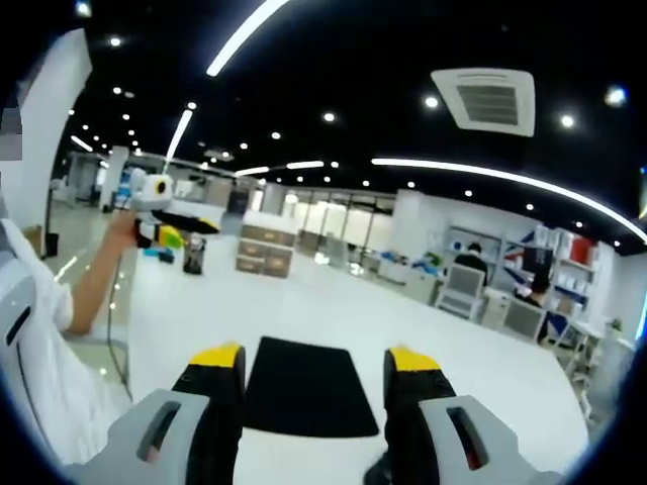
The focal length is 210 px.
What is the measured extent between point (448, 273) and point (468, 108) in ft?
5.784

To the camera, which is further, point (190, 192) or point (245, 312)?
point (190, 192)

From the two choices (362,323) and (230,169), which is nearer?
(362,323)

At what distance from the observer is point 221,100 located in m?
2.754

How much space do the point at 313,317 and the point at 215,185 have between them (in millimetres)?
6560

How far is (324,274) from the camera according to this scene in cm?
119.9

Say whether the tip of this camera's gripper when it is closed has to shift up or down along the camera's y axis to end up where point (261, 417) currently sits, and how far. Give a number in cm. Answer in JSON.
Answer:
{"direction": "down", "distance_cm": 17.7}

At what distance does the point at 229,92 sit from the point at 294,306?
3.566m

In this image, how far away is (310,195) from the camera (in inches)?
242.33

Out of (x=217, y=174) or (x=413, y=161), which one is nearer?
(x=413, y=161)

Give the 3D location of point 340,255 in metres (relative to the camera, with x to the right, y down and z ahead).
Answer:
(0.301, 0.067, 2.986)

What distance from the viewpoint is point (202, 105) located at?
2886mm

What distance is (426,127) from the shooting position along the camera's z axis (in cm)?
250.3

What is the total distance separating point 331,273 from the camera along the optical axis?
1.267 m

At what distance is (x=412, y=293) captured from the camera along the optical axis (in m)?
2.666

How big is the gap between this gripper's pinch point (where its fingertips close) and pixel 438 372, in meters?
0.068

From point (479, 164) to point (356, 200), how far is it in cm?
352.1

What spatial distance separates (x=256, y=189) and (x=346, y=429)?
6.191 metres

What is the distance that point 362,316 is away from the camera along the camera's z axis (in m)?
0.698

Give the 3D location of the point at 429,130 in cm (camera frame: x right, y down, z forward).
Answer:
(166.1, -179.8, 254.1)

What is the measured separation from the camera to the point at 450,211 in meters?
4.457

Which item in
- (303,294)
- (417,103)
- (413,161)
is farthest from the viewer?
(413,161)

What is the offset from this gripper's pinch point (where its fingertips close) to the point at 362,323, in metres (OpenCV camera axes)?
(0.126, 0.176, 0.510)

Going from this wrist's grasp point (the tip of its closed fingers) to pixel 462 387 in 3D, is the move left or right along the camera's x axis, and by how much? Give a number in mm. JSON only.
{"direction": "right", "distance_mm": 319}

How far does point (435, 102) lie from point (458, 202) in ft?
11.691

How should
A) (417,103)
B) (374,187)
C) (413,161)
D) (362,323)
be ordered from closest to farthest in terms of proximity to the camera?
(362,323), (417,103), (413,161), (374,187)

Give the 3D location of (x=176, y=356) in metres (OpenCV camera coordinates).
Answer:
(-0.249, 0.185, 0.280)
